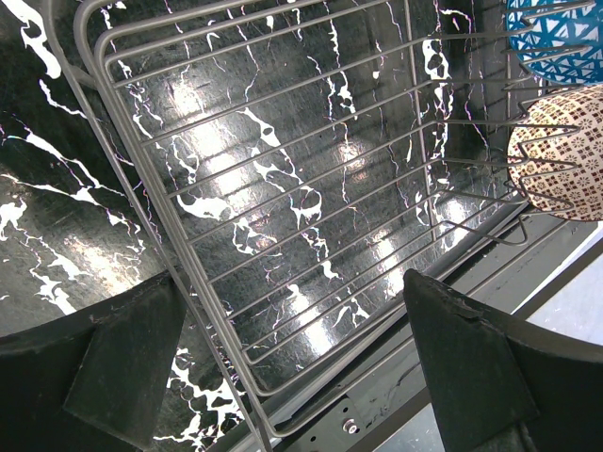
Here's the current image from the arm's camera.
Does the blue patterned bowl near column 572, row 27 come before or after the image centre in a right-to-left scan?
Before

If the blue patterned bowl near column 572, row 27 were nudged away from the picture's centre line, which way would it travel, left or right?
Right

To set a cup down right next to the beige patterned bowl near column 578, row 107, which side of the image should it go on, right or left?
Right

